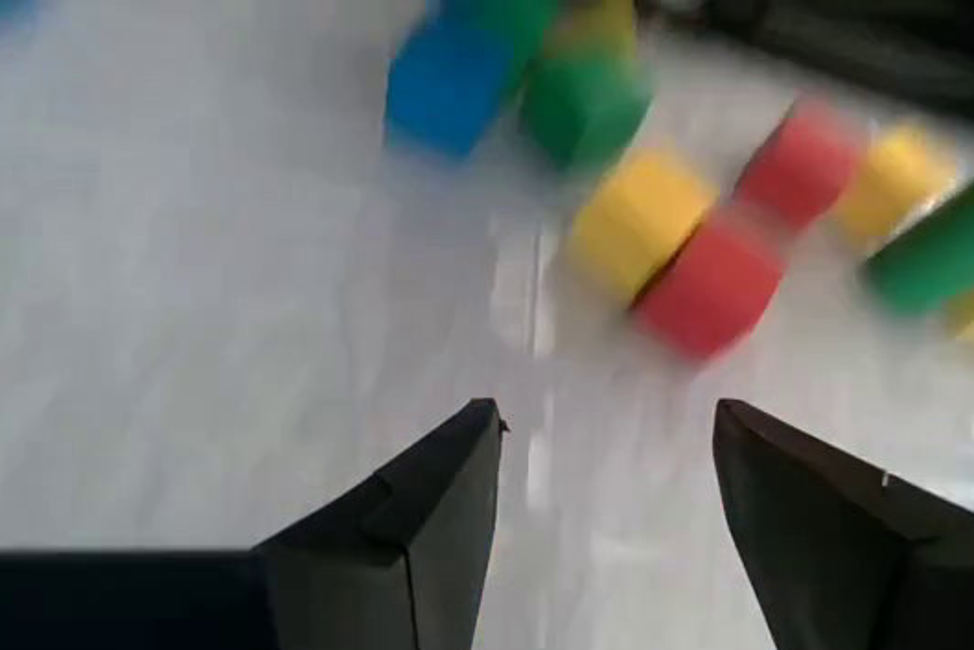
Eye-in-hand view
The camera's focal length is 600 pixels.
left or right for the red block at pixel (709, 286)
right
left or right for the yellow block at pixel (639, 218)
right
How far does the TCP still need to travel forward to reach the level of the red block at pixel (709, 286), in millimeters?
69 millimeters
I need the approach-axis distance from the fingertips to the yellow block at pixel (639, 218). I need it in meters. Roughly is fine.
0.08 meters
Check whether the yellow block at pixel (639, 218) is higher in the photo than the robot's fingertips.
yes
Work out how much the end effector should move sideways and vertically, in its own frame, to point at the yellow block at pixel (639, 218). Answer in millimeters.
17 millimeters to the right, 26 millimeters up
